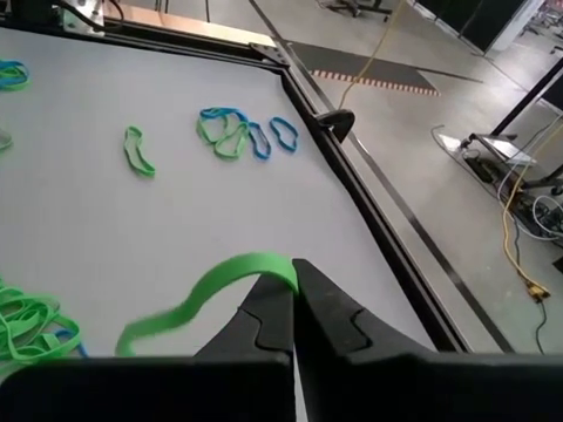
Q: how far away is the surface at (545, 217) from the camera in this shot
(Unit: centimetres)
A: About 288 centimetres.
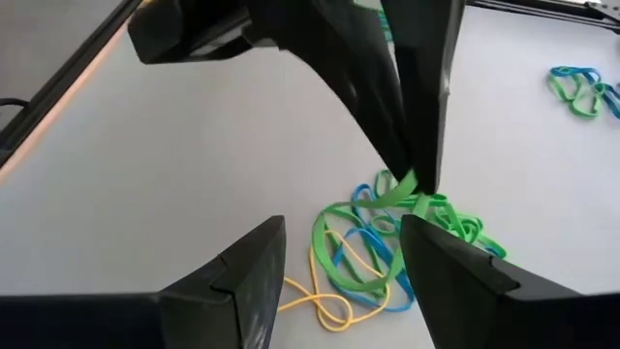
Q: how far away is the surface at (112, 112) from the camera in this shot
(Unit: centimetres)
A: About 29 centimetres.
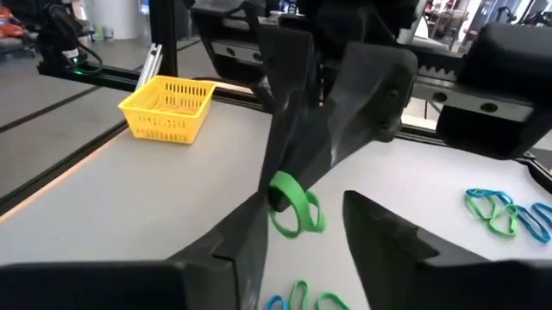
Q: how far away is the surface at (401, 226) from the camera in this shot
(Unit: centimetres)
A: About 7 centimetres.
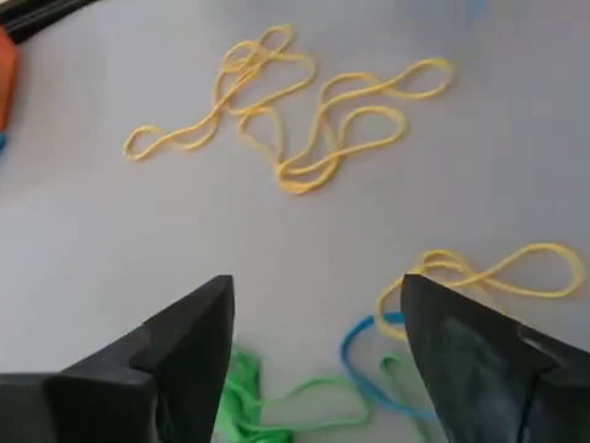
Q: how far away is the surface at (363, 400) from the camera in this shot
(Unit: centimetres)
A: About 18 centimetres.
